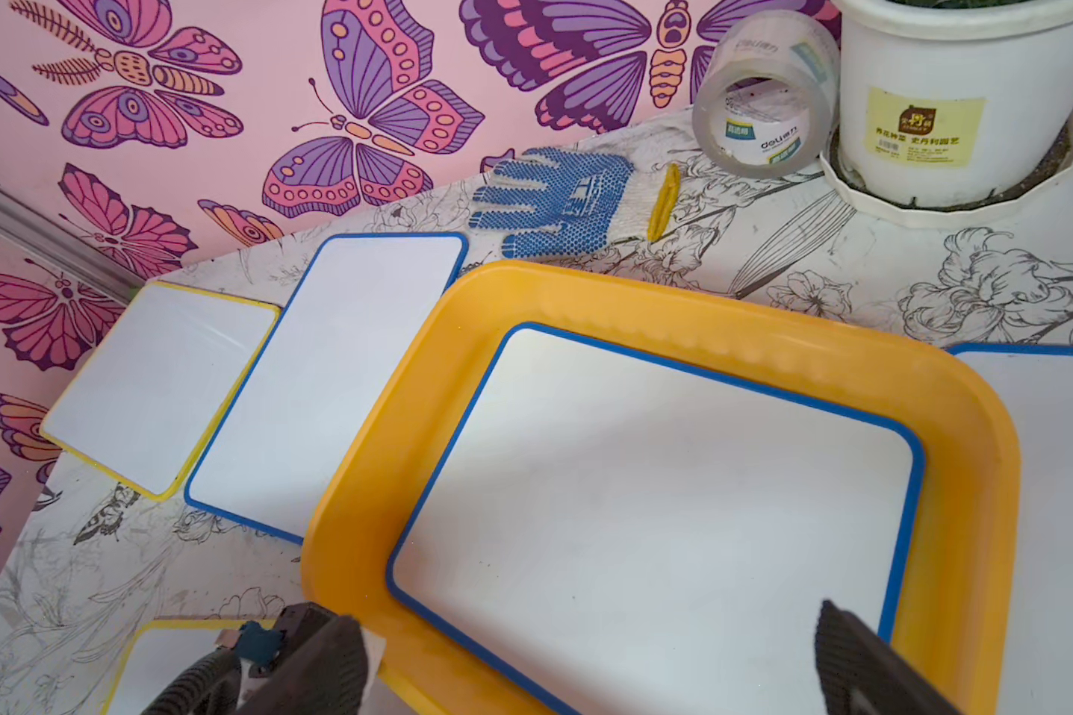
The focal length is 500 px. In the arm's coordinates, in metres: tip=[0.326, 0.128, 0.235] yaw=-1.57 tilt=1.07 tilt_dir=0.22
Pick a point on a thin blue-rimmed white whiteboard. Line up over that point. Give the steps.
Thin blue-rimmed white whiteboard: pixel (654, 505)
Going straight down, the gripper lands at: (742, 685)
Gap right in the picture ≈ -0.042 m
Gap up in the picture ≈ 0.094 m
Picture right, in the arm's axes = (cos(yaw), sin(yaw)) = (cos(-1.57), sin(-1.57)) = (0.001, -1.000)
Picture up, in the arm's axes = (-sin(yaw), cos(yaw)) = (1.000, 0.001)
Move = gap right · picture right + gap up · picture up = -0.042 · (0.001, -1.000) + 0.094 · (1.000, 0.001) = (0.094, 0.042) m
New position = tip + move = (0.326, 0.128) + (0.094, 0.042) = (0.420, 0.170) m
Distance to move = √(0.094² + 0.042²) = 0.103 m
Lined up before moving (within 0.02 m)? 0.103 ≥ 0.02, so no
